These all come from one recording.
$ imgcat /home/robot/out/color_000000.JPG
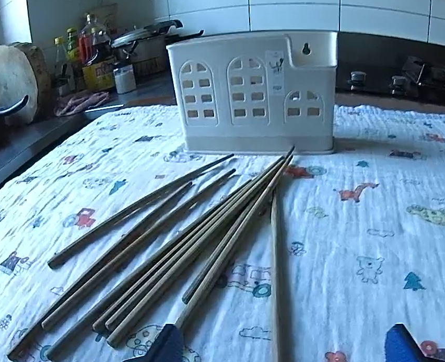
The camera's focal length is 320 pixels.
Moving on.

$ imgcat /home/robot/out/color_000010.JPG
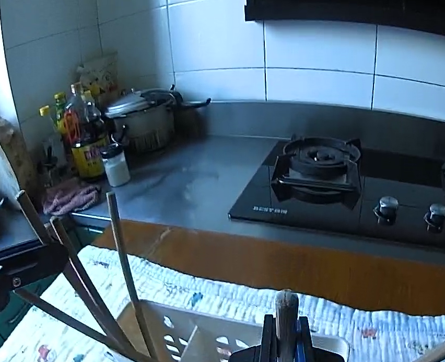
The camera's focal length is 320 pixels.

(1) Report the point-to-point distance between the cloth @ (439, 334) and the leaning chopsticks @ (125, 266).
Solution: 38.9 cm
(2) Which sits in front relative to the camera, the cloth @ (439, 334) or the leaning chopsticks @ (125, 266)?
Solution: the leaning chopsticks
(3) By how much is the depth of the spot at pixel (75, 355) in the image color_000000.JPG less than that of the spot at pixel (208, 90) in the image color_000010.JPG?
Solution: 89.9 cm
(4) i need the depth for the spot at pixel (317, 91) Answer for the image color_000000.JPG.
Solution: 33.8 cm
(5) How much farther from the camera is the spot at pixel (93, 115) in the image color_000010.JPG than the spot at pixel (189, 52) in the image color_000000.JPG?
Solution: 52.4 cm
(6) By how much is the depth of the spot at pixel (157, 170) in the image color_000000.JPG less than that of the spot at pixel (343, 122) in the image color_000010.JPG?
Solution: 51.9 cm
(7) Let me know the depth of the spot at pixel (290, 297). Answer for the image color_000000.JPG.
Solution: 19.2 cm
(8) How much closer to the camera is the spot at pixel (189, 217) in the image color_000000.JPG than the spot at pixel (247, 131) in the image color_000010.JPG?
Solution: 76.2 cm
